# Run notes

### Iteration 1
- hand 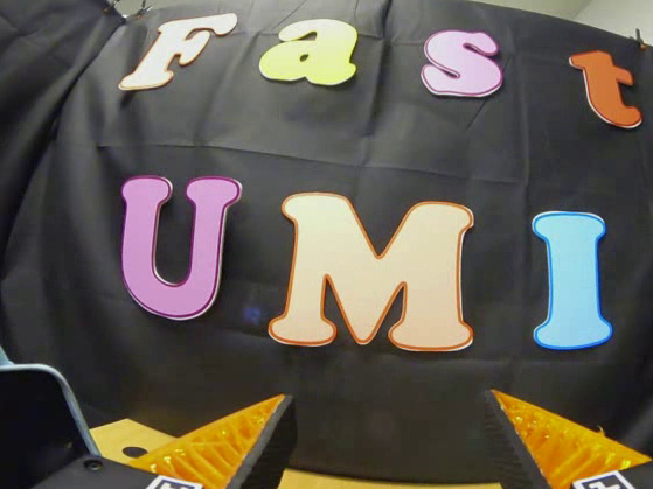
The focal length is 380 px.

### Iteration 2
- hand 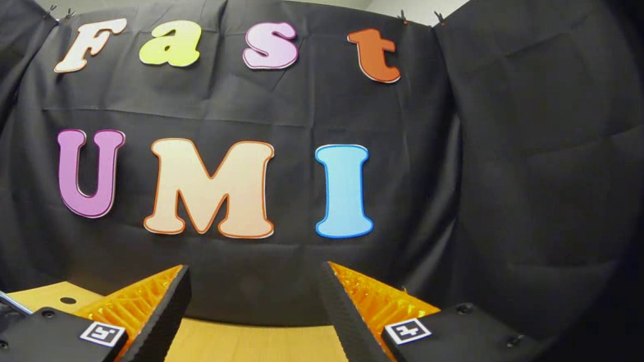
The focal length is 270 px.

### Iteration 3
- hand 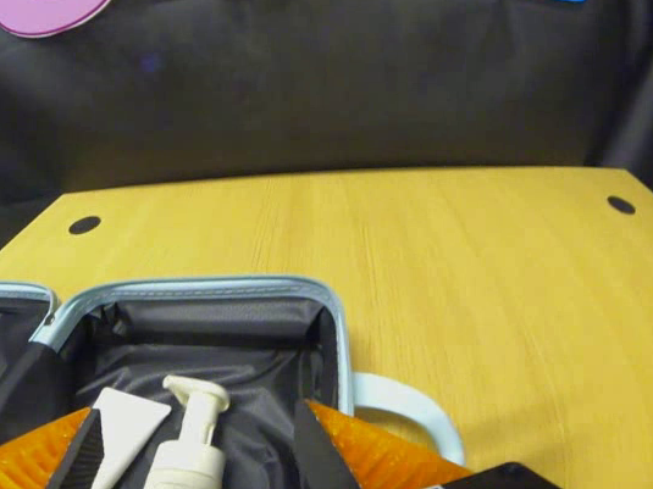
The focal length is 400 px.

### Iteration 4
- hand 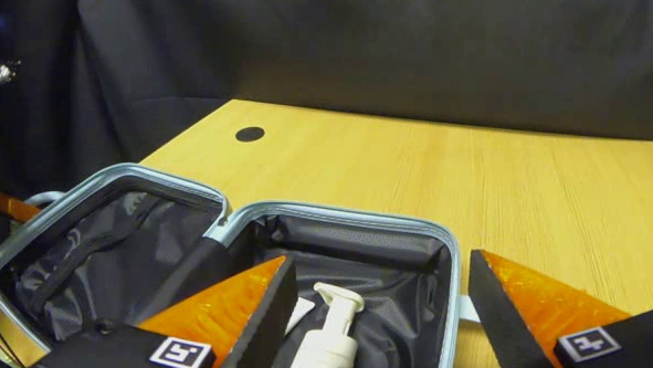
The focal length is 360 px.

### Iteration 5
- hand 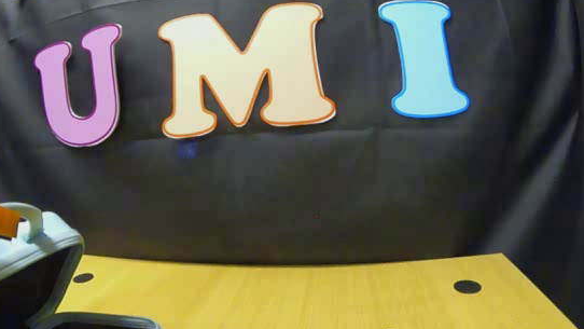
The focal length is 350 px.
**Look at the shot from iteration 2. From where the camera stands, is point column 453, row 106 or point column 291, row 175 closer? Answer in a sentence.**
Point column 291, row 175 is closest.

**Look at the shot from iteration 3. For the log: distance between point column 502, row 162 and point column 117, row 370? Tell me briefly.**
About 708 millimeters, straight-line.

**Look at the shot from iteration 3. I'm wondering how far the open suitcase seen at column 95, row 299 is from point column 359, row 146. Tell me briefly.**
Looks like 492 millimeters.

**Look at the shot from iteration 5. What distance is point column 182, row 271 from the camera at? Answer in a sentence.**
The camera is 776 millimeters from point column 182, row 271.

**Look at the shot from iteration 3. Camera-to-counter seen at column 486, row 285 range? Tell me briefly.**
Roughly 422 millimeters from the viewpoint.

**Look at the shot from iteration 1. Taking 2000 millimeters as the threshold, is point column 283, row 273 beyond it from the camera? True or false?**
False.

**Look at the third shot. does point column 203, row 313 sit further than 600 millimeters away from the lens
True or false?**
False.

